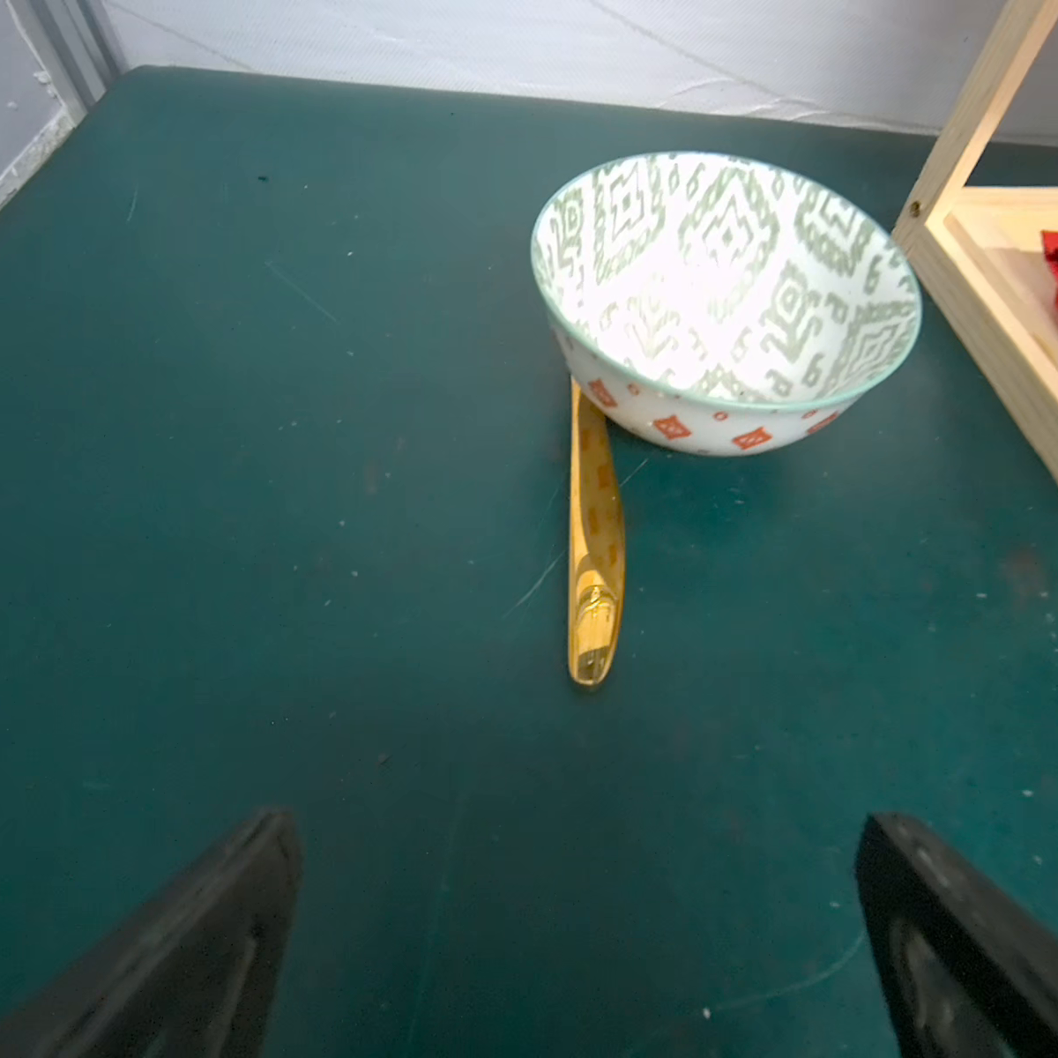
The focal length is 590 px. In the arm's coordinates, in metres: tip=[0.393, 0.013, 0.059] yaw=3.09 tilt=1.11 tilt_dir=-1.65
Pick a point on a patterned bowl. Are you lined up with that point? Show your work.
Patterned bowl: at (727, 292)
Spot straight below the gripper: (566, 886)
Offset right in the picture ≈ 0.059 m
Offset up in the picture ≈ 0.187 m
Picture right, in the arm's axes = (cos(yaw), sin(yaw)) = (cos(3.09), sin(3.09)) = (-0.999, 0.052)
Picture up, in the arm's axes = (-sin(yaw), cos(yaw)) = (-0.052, -0.999)
Move = offset right × picture right + offset up × picture up = 0.059 × (-0.999, 0.052) + 0.187 × (-0.052, -0.999) = (-0.069, -0.184) m
New position = tip + move = (0.393, 0.013) + (-0.069, -0.184) = (0.324, -0.171) m
Length of the move = √((-0.069)² + (-0.184)²) = 0.197 m
Lined up (within 0.02 m)? 0.197 ≥ 0.02, so no
